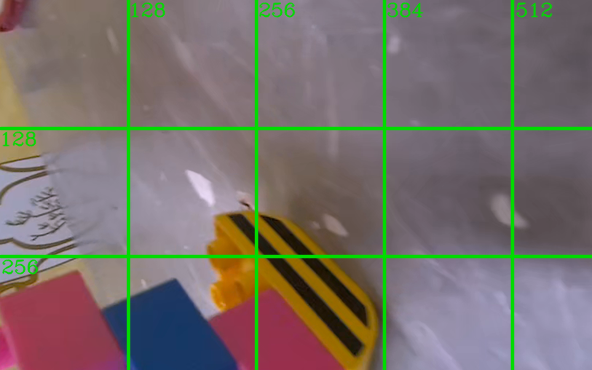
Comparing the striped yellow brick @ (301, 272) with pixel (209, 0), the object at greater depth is pixel (209, 0).
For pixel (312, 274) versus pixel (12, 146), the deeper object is pixel (12, 146).
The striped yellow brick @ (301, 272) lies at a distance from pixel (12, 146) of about 24 inches.
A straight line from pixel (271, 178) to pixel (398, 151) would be 2 inches long.
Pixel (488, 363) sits 4 inches from the camera.
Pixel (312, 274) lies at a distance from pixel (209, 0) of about 3 inches.
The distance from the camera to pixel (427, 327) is 4 inches.
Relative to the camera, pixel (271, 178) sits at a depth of 6 inches.
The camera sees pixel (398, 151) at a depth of 4 inches.
